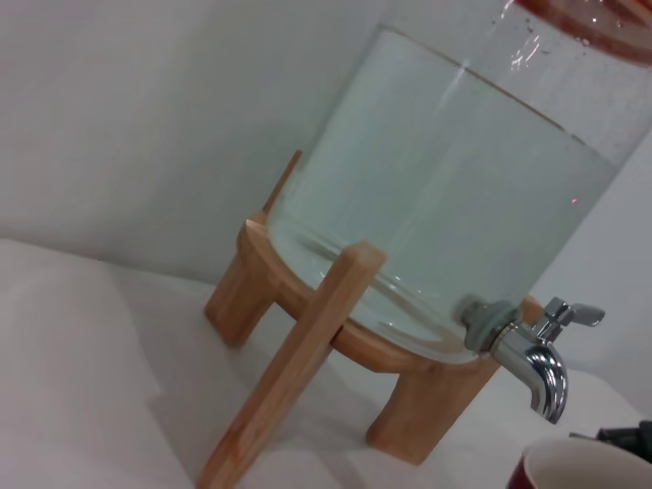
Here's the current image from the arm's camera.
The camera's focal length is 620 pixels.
Q: dist the spot at pixel (50, 453) to the spot at pixel (392, 19)? Use centimeters. Round it. Digits only.
A: 25
Q: Any idea how far the spot at pixel (455, 430) is from the spot at pixel (474, 47)? Use centimeters. Round it. Digits only.
A: 33
Q: how far away is the faucet from the camera in this shot
Use centimeters. Round it. Digits only.
A: 29
